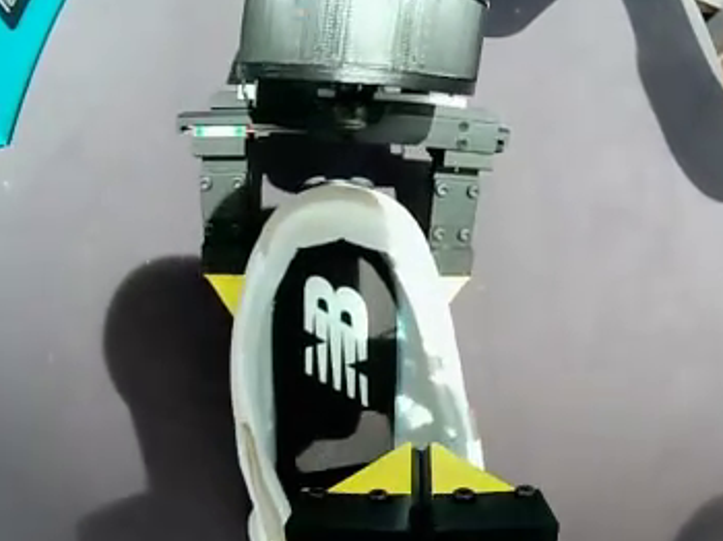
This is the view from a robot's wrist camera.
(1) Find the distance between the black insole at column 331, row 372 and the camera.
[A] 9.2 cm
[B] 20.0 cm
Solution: B
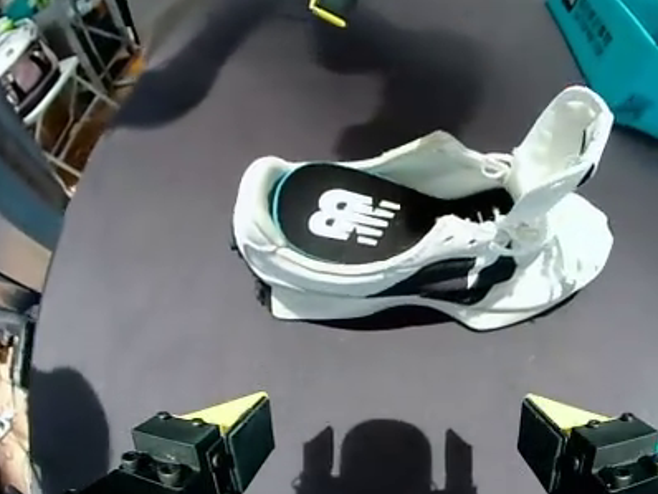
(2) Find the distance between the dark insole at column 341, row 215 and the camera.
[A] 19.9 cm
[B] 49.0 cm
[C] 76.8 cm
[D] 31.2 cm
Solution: A
